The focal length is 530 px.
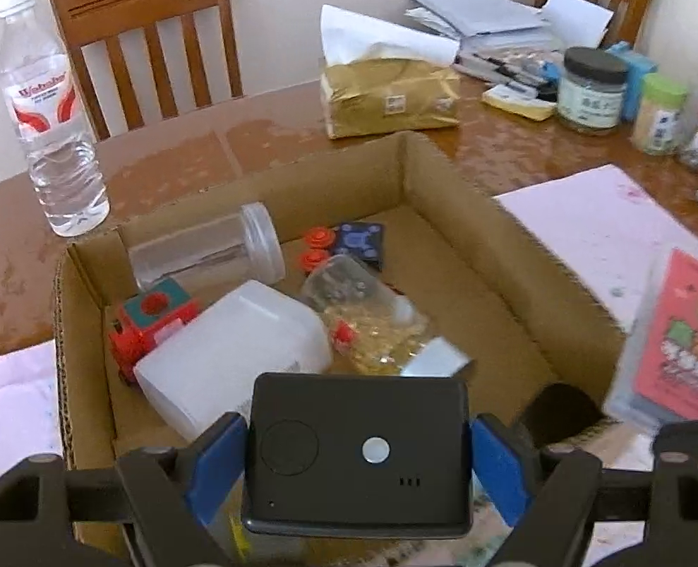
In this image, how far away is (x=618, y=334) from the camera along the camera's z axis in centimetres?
21.6

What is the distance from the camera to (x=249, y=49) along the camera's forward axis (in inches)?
45.39

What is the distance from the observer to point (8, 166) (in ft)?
3.423

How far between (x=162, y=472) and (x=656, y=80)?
21.32 inches

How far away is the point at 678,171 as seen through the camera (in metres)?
0.446

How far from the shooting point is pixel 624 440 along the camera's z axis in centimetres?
20.0

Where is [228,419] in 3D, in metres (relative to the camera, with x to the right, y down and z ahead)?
(-0.033, 0.037, 0.138)

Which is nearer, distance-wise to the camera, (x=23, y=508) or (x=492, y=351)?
(x=23, y=508)

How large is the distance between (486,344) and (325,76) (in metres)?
0.316

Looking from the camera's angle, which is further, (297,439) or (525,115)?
(525,115)

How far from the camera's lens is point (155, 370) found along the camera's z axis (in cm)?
23.3

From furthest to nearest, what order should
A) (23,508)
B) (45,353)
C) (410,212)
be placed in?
(410,212)
(45,353)
(23,508)

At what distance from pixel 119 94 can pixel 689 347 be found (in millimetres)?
1152

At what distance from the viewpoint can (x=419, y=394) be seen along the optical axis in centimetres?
15.0

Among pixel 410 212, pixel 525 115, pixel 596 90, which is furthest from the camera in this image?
pixel 525 115

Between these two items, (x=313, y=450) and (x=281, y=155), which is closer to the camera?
(x=313, y=450)

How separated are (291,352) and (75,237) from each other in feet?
0.934

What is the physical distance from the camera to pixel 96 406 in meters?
0.249

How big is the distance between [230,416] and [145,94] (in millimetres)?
1111

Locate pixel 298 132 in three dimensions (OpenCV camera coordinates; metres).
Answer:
(-0.051, -0.152, 0.514)

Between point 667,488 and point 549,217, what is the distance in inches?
13.78

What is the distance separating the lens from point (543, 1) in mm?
1242

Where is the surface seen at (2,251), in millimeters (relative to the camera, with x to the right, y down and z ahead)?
(-322, -32, 412)
